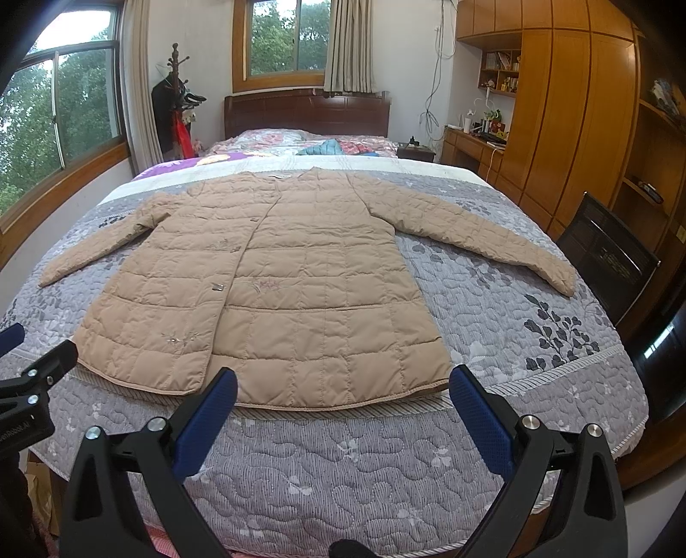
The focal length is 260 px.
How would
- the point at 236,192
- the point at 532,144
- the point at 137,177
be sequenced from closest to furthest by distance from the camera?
the point at 236,192 → the point at 137,177 → the point at 532,144

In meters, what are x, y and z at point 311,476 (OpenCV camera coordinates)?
(-0.025, 0.152, 0.180)

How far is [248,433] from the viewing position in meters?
0.203

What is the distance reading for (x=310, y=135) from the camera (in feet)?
7.838

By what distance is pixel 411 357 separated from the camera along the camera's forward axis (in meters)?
0.249

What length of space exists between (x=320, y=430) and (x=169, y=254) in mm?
352

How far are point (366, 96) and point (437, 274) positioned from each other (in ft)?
9.450

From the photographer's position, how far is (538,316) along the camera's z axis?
31.9 centimetres

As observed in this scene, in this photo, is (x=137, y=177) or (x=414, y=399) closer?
(x=414, y=399)

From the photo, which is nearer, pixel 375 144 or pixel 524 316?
pixel 524 316

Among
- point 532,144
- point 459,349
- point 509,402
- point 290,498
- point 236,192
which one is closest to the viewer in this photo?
point 290,498

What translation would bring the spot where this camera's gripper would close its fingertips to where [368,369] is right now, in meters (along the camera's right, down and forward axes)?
(0.023, 0.036, 0.113)

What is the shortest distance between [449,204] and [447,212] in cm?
3.9

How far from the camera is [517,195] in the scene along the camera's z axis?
1.632 metres

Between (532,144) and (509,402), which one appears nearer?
(509,402)

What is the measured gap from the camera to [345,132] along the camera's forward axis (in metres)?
2.565

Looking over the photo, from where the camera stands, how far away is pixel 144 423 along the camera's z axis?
187mm

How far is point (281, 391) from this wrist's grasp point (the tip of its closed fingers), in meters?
0.126

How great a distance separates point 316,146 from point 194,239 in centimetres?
143.5

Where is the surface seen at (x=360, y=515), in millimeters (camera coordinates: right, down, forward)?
(15, 178, 155)

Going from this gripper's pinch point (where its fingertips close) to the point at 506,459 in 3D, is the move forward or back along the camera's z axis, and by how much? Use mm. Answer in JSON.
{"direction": "back", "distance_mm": 72}

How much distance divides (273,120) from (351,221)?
9.066 ft

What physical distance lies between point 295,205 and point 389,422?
0.419 m

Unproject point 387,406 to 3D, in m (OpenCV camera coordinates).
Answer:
(0.043, 0.107, 0.229)

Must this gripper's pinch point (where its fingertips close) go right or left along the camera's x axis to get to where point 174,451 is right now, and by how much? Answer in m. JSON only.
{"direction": "left", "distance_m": 0.051}

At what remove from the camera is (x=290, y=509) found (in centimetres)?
15.6

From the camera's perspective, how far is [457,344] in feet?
0.926
